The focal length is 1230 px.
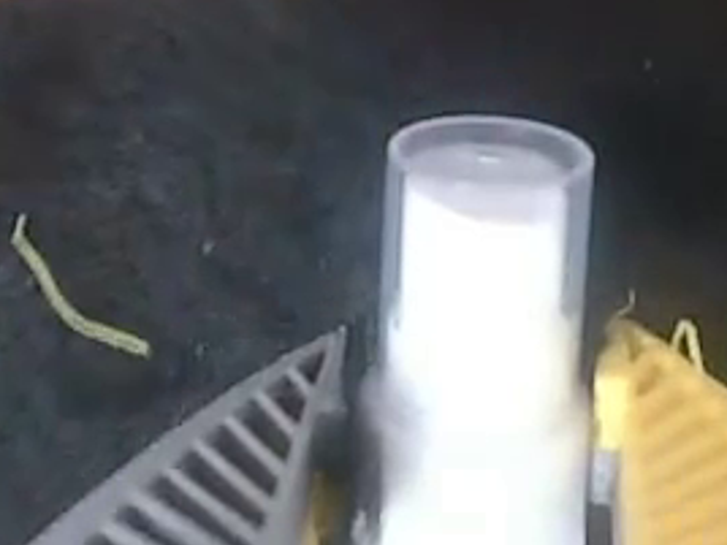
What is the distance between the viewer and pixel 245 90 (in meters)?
0.135

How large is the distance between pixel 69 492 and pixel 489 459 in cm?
7.5

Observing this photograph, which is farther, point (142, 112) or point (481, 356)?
point (142, 112)

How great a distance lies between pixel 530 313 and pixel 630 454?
1.6 cm

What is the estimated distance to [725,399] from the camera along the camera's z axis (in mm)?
115

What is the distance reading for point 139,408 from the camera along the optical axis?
0.530ft

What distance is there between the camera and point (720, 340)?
14.5cm

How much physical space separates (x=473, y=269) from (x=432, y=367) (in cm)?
1.1

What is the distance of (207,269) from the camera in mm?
149

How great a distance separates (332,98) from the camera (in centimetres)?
13.4

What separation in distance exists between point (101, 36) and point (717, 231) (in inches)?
2.81

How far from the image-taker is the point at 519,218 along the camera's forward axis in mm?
108

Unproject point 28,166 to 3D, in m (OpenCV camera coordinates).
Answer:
(-0.038, -0.012, 0.144)

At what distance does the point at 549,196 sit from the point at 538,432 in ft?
0.076

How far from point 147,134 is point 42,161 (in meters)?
0.013

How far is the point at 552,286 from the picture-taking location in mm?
111

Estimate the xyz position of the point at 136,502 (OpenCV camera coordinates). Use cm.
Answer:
(-1.8, 1.9, 10.6)

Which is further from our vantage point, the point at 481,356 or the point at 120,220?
the point at 120,220

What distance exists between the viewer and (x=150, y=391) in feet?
0.524

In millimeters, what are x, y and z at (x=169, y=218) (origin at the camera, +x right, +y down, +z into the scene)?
(-22, -6, 145)
